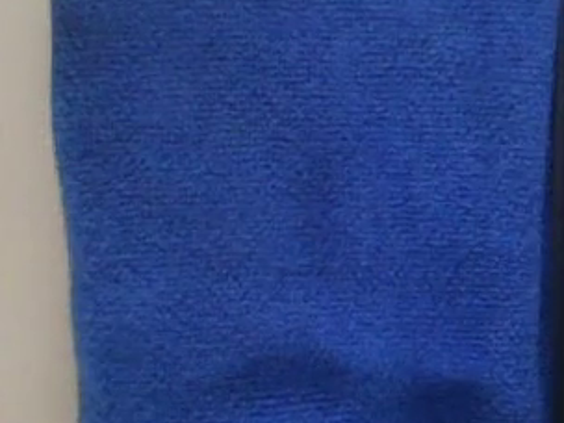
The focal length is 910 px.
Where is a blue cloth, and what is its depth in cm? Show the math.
Position in the image: (301, 108)
Endpoints: (73, 291), (542, 291)
Size in pixels = 542 - 73 = 469 px
True size: about 7.9 cm
Depth = focal length * true size / size in pixels = 910 * 7.9 / 469 = 15.3 cm
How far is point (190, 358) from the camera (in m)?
0.149
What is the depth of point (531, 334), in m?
0.156
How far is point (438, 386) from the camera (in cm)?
15.5
